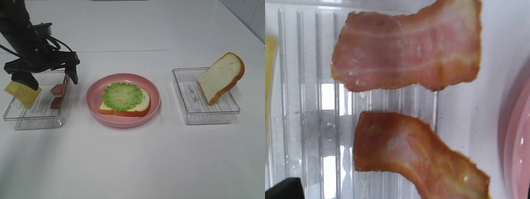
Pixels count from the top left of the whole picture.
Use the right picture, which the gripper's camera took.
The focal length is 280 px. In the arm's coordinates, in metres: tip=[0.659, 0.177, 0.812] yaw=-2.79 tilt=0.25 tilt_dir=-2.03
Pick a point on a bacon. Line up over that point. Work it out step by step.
Bacon: at (422, 180)
Spot straight below the gripper: (396, 151)
Gap right in the picture ≈ 0.013 m
Gap up in the picture ≈ -0.011 m
Picture right, in the arm's axes = (cos(yaw), sin(yaw)) = (cos(-2.79), sin(-2.79)) = (-0.939, -0.344)
Picture up, in the arm's axes = (-sin(yaw), cos(yaw)) = (0.344, -0.939)
Move = gap right · picture right + gap up · picture up = 0.013 · (-0.939, -0.344) + (-0.011) · (0.344, -0.939) = (-0.016, 0.006) m
Goal = tip + move = (0.659, 0.177) + (-0.016, 0.006) = (0.643, 0.183) m
Length of the move = √((-0.016)² + 0.006²) = 0.017 m
Lined up already (within 0.02 m)? 0.017 < 0.02, so yes
